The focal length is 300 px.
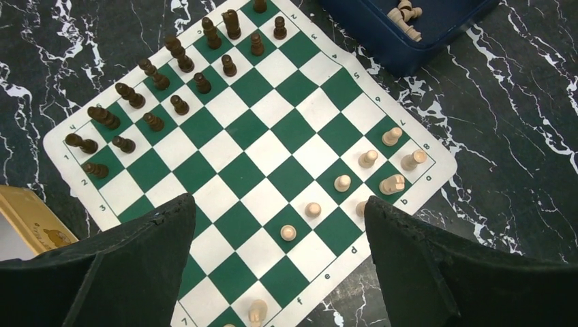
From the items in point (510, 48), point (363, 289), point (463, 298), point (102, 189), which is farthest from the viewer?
point (510, 48)

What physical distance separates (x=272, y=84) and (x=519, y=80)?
0.29 m

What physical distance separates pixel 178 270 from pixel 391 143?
259mm

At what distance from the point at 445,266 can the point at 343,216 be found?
9.17 inches

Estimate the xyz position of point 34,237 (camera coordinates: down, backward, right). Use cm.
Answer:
(6.4, -26.1, -22.4)

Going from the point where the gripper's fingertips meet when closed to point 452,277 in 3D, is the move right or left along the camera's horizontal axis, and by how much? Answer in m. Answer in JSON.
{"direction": "right", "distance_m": 0.044}

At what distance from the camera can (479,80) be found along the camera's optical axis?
33.8 centimetres

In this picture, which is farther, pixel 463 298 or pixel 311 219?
pixel 311 219

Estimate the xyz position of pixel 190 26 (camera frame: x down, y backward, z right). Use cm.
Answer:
(-17.3, -36.1, -11.5)

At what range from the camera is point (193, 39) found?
35.5 centimetres

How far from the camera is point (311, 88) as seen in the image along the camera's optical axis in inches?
13.25

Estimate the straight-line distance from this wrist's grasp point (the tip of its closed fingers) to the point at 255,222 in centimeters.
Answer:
16.4

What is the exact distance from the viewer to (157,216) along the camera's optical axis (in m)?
0.11

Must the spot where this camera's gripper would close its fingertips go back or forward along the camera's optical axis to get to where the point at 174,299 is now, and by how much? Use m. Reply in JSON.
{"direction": "back", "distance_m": 0.028}

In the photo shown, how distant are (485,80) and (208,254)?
14.39 inches

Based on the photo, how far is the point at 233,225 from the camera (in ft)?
1.00

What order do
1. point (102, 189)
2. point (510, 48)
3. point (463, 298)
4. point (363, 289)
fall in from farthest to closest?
point (510, 48) → point (102, 189) → point (363, 289) → point (463, 298)

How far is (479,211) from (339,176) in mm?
152

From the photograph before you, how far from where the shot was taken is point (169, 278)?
11.5 centimetres

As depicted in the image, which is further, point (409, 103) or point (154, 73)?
point (409, 103)

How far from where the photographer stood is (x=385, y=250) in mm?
118

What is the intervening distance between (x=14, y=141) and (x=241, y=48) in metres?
0.28

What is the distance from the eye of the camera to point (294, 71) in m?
0.34

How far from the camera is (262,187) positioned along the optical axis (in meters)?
0.31

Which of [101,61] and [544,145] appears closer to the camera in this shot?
[544,145]

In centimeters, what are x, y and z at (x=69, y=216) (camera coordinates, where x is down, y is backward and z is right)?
(5.4, -31.3, -22.9)

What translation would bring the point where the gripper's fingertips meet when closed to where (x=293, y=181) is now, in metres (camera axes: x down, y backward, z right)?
(-0.002, -0.165, 0.013)
